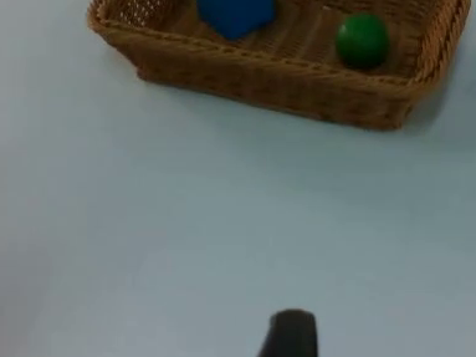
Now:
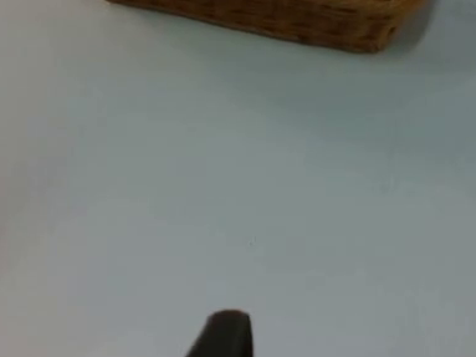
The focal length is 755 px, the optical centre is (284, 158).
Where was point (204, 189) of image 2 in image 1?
[231, 260]
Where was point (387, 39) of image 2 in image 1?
[404, 117]
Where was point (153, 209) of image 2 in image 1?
[183, 279]
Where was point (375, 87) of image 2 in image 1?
[393, 163]
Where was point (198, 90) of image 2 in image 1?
[226, 164]
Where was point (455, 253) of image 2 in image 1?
[470, 325]
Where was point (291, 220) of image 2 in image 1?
[313, 291]
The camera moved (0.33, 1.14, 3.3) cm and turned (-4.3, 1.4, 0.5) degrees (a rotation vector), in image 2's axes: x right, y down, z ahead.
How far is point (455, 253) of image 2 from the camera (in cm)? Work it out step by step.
Match in image 1: (470, 325)
Lens distortion: small
Corrected for the turn = (470, 325) rotated by (4.3, -1.4, -0.5) degrees = (449, 264)
Disparity in y = 264 - 253 = 11 px
Pixels from centre = 264 - 158 = 106 px
Depth = (focal length · move down - pixels from centre · move ahead) / disparity = (755 · 1.14 - 106 · 3.3) / 11 = (860.7 - 349.8) / 11 = 510.9 / 11 = 46.4 cm
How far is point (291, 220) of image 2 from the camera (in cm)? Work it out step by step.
Match in image 1: (313, 291)
Lens distortion: small
Corrected for the turn = (313, 291) rotated by (4.3, -1.4, -0.5) degrees = (295, 233)
Disparity in y = 233 - 220 = 13 px
Pixels from centre = 233 - 158 = 75 px
Depth = (focal length · move down - pixels from centre · move ahead) / disparity = (755 · 1.14 - 75 · 3.3) / 13 = (860.7 - 247.5) / 13 = 613.2 / 13 = 47.2 cm
